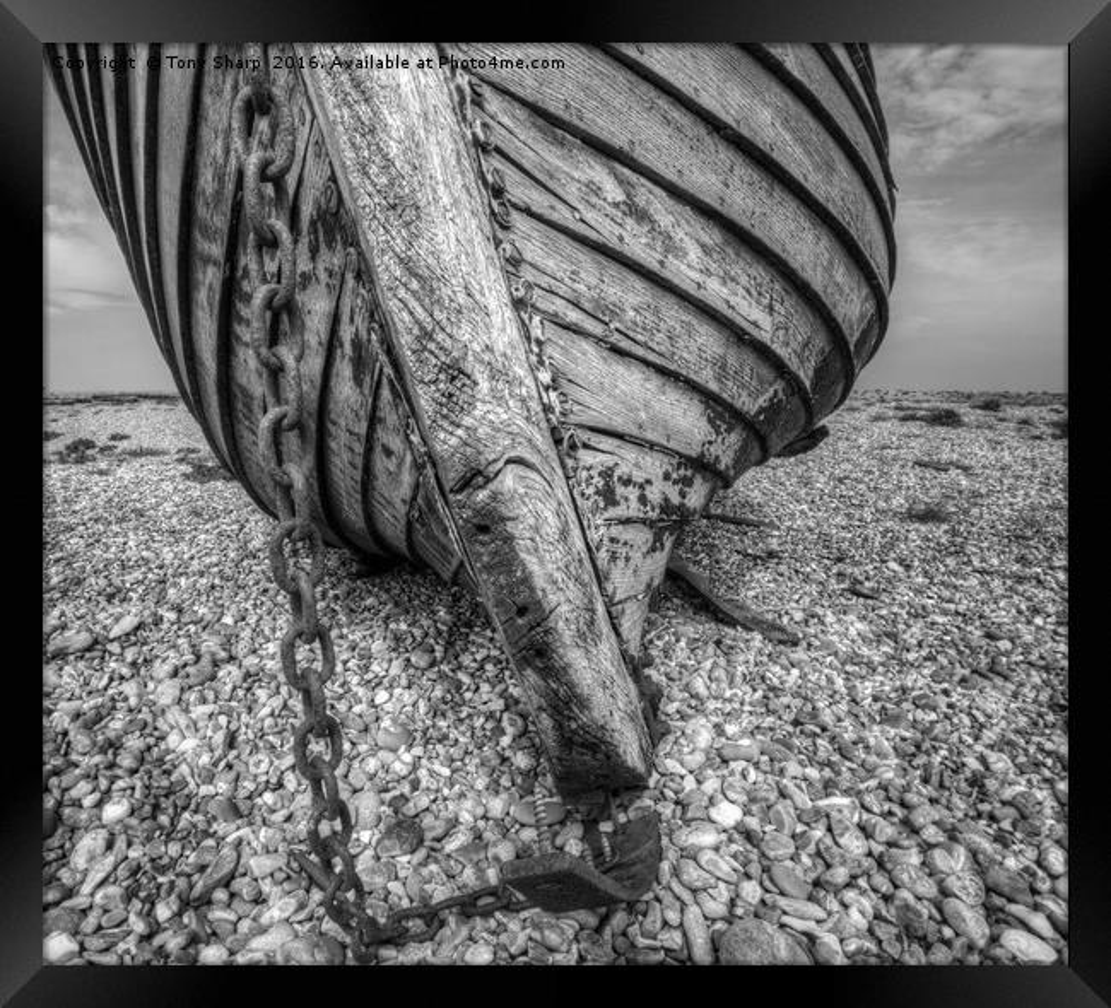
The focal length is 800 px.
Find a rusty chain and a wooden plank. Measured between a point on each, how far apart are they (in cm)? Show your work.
Rusty chain: at (306, 544), depth ≈ 119.8 cm
Wooden plank: at (479, 404), depth ≈ 131.1 cm
Gap across the image ≈ 33.5 cm
Depth gap = 131.1 − 119.8 = 11.3 cm
Distance = √(gap across the image² + depth gap²) = √(33.5² + 11.3²) = 35.4 cm
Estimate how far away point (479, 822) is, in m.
1.641
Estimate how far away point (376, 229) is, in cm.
127.9
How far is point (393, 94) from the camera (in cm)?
126.3
